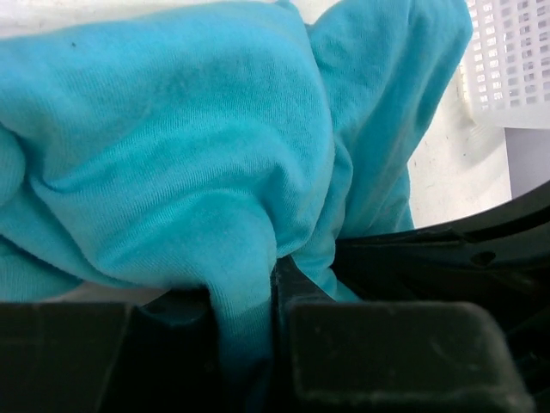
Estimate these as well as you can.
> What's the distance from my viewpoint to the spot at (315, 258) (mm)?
153
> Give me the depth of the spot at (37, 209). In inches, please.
3.6
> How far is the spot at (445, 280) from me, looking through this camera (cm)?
14.2
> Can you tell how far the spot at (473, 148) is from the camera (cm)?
38.7
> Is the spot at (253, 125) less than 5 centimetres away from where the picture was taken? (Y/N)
N.
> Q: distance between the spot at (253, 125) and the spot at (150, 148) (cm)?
3.1
